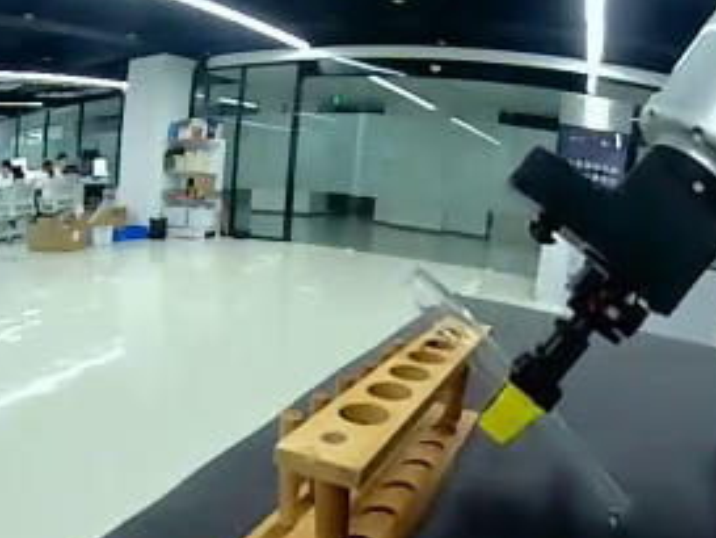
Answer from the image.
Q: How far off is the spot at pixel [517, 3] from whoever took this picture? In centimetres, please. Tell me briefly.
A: Looking through the camera, the spot at pixel [517, 3] is about 422.1 cm away.
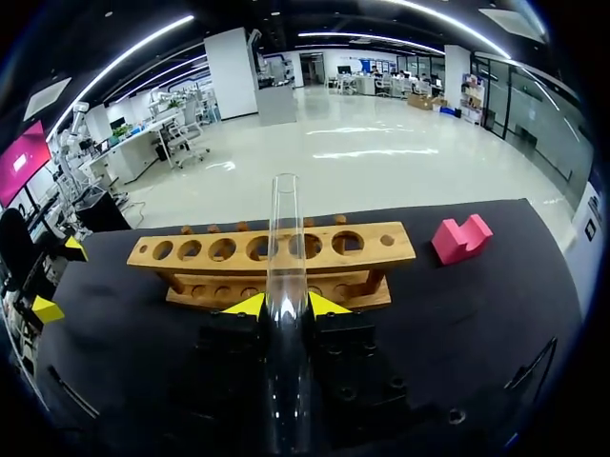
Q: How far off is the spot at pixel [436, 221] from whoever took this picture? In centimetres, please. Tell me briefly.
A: Looking through the camera, the spot at pixel [436, 221] is about 24.2 cm away.
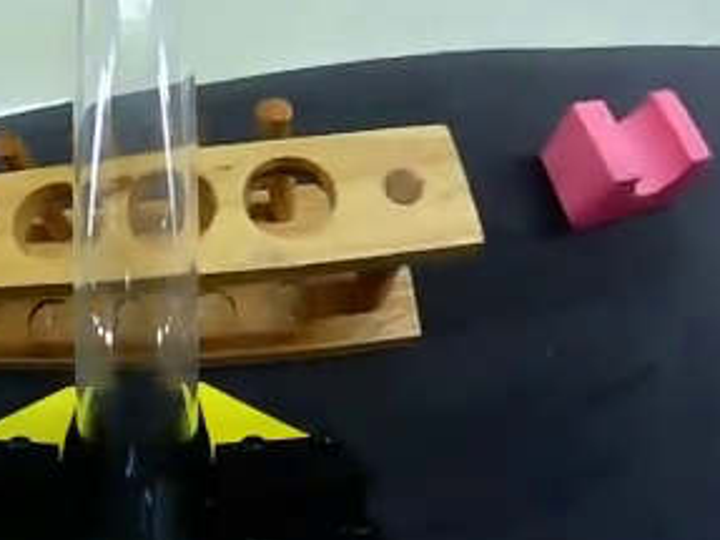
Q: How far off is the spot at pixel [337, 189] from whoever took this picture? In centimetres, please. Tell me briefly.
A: Looking through the camera, the spot at pixel [337, 189] is about 12.7 cm away.
